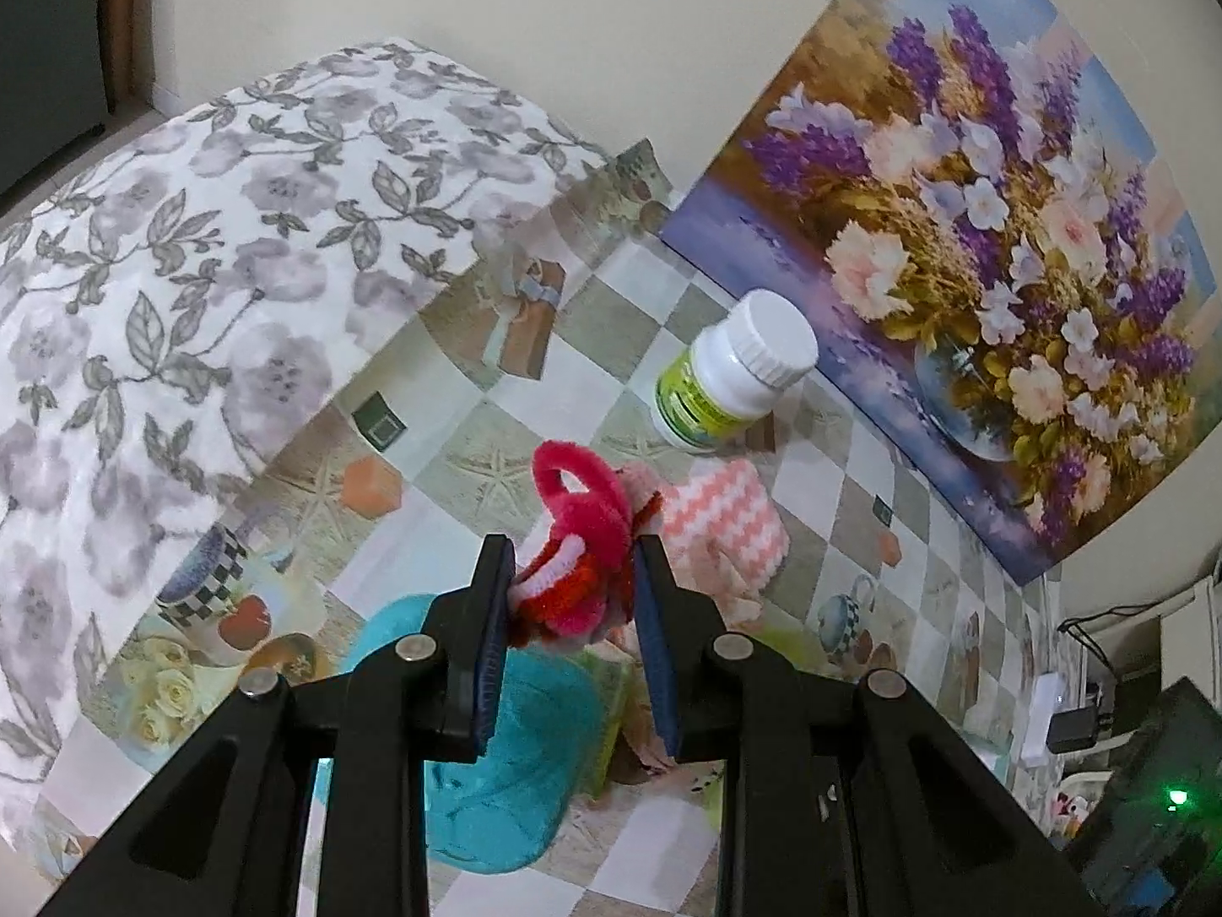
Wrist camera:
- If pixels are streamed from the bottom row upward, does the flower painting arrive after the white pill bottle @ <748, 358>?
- Yes
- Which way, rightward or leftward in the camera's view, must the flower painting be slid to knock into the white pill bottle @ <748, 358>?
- Leftward
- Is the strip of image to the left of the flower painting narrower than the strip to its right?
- No
